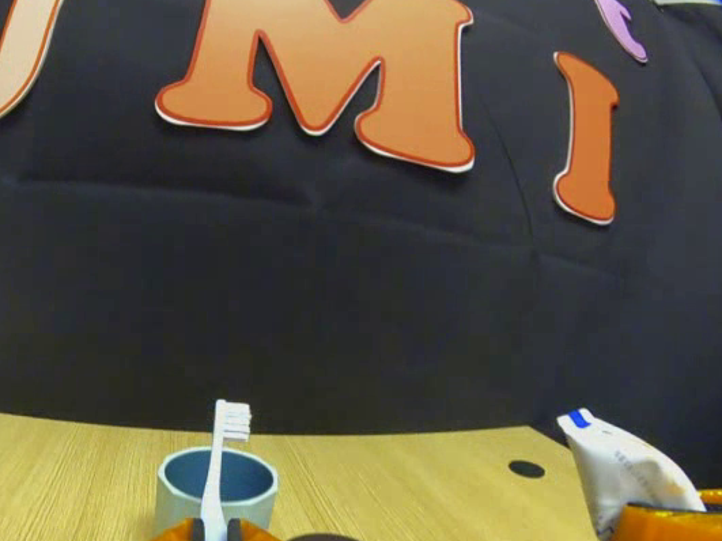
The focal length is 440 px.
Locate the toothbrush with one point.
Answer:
(219, 473)

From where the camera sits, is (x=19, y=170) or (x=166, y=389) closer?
(x=19, y=170)

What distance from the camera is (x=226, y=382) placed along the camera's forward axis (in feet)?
1.564

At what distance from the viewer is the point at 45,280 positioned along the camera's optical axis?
1.234 feet

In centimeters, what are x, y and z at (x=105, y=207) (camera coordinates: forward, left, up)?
(39.1, 25.7, 8.3)

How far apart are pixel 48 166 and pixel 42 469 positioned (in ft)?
1.195

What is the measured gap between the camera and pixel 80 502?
0.266 metres

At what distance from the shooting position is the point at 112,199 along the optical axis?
15.45 inches

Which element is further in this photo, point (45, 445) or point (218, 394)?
point (218, 394)

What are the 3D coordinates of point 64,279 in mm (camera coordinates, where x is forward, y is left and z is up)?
(385, 311, -3)

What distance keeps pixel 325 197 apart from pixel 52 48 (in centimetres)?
36.8

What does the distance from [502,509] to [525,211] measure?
0.434 metres

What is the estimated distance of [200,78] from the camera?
403mm

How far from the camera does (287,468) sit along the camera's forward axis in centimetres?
43.1

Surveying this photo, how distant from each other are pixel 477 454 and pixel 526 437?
0.154 meters

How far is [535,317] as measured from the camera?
25.27 inches

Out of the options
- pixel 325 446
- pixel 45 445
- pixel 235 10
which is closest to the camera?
pixel 45 445

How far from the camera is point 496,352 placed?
2.049 feet
